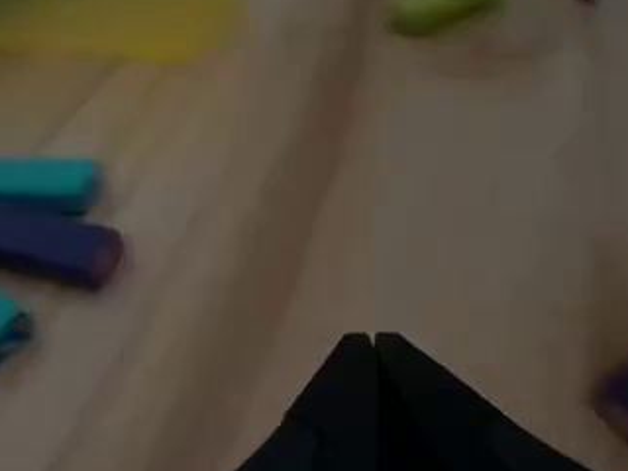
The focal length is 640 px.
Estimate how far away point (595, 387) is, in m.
0.210
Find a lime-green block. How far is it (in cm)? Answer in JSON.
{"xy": [440, 2], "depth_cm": 37.0}
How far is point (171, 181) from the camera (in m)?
0.290
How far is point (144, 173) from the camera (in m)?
0.295
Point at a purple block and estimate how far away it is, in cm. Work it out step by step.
Position in the image: (30, 242)
Opposite edges: (22, 272), (36, 211)
Span in the image = sqrt((36 - 22)^2 + (272 - 211)^2) = 63 px
Real span ≈ 2.6 cm
Distance = focal length * real span / span in the image = 640 * 2.6 / 63 = 26.4 cm
